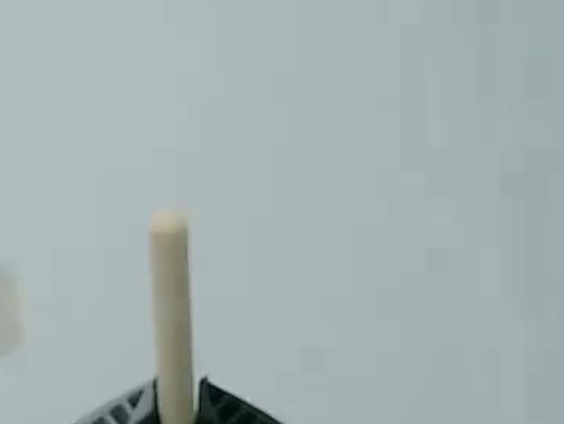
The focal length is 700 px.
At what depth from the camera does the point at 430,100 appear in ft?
2.337

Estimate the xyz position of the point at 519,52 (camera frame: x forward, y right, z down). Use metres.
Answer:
(0.688, 0.218, -0.146)

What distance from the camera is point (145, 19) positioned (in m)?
0.517

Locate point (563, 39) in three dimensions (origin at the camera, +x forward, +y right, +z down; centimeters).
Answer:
(65.7, 24.5, -14.9)

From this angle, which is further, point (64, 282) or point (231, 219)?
point (231, 219)

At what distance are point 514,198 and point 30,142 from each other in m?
0.475

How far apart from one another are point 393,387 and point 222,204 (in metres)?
0.236

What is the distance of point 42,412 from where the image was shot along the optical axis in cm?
43.6

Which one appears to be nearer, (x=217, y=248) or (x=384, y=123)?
(x=217, y=248)

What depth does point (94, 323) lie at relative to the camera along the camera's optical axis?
0.466 m

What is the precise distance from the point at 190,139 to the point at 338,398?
0.251 m

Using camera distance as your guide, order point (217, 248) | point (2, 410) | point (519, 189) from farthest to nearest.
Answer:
point (519, 189)
point (217, 248)
point (2, 410)

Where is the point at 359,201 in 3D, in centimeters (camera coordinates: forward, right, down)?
(64.2, 6.9, -0.9)

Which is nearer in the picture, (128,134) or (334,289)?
(128,134)

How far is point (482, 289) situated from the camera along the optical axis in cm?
72.6

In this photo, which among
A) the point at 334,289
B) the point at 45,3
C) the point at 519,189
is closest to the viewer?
the point at 45,3

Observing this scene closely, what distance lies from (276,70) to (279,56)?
0.013 metres

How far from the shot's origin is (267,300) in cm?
56.4

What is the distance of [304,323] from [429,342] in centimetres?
15.0

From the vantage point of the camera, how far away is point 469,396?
2.268 ft

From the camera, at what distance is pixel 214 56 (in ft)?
1.820

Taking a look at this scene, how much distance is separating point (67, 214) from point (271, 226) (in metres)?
0.176

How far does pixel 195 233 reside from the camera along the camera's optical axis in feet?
1.731
